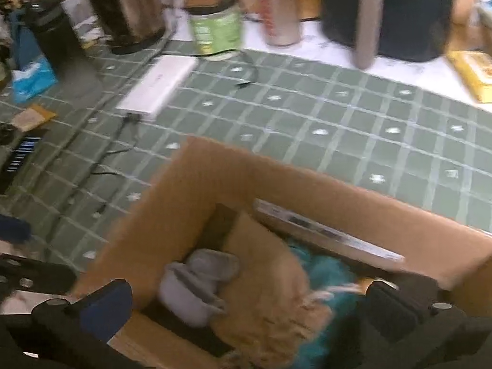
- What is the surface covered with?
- It is covered with a grey-green cloth that has a pale grid and a floral pattern.
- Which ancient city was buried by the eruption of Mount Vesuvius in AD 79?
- Pompeii
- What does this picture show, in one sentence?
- An open cardboard box holding crumpled brown, grey and teal items sits on a cluttered table, with parts of a dark gripper at the photo's edges.
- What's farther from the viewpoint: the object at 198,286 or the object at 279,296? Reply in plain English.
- I'd go with the object at 198,286.
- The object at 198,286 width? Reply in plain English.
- roughly 1.9 in
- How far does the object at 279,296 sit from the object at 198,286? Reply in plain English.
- Around 3.0 in.
